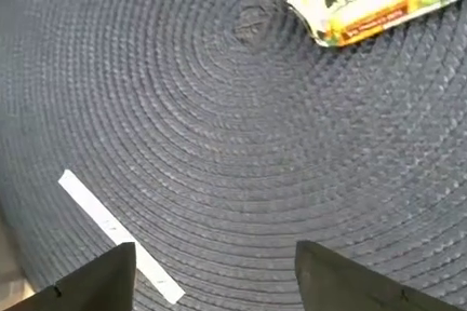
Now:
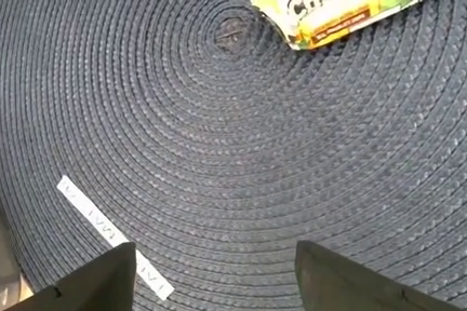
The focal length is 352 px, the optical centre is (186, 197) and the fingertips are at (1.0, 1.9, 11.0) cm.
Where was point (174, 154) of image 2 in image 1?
[186, 152]
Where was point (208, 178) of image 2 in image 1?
[222, 179]
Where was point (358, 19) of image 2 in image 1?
[394, 16]
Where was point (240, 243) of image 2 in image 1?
[255, 248]
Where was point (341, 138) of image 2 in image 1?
[366, 141]
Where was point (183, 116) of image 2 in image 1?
[196, 111]
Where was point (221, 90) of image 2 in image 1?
[238, 84]
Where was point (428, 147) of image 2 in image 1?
[460, 154]
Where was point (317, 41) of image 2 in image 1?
[348, 38]
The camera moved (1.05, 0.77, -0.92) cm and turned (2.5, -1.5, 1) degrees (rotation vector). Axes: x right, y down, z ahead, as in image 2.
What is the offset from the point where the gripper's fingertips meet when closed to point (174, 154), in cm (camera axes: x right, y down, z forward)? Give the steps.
Same point in image 1: (186, 152)
Lens distortion: small
With the camera's turn undone = (186, 152) rotated by (-2.5, 1.5, -1) degrees = (195, 167)
Disparity in x = 195 - 174 = 21 px
Pixels from centre = 195 - 186 = 9 px
Depth = (focal length * move right - pixels from centre * move ahead) / disparity = (352 * 1.05 - 9 * (-0.92)) / 21 = (369.6 - (-8.28)) / 21 = 377.88 / 21 = 18.0 cm
Right of the camera = (x - centre x) * depth / focal length = (174 - 186) * 18.0 / 352 = -0.6 cm
Down from the camera = (y - centre y) * depth / focal length = (154 - 197) * 18.0 / 352 = -2.2 cm
Offset = (right, down, depth) - fingertips = (-0.6, -2.2, 18.0) - (1.0, 1.9, 11.0) = (-1.6, -4.1, 7.0) cm
Between the fingers? no
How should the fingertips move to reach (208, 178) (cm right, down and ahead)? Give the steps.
Same point in image 1: (222, 179)
Lens distortion: small
With the camera's turn undone = (222, 179) rotated by (-2.5, 1.5, -1) degrees = (231, 194)
Disparity in x = 231 - 208 = 23 px
Pixels from centre = 231 - 186 = 45 px
Depth = (focal length * move right - pixels from centre * move ahead) / disparity = (352 * 1.05 - 45 * (-0.92)) / 23 = (369.6 - (-41.4)) / 23 = 411 / 23 = 17.9 cm
Right of the camera = (x - centre x) * depth / focal length = (208 - 186) * 17.9 / 352 = 1.1 cm
Down from the camera = (y - centre y) * depth / focal length = (178 - 197) * 17.9 / 352 = -1.0 cm
Offset = (right, down, depth) - fingertips = (1.1, -1.0, 17.9) - (1.0, 1.9, 11.0) = (0.1, -2.9, 6.9) cm
Between the fingers? no
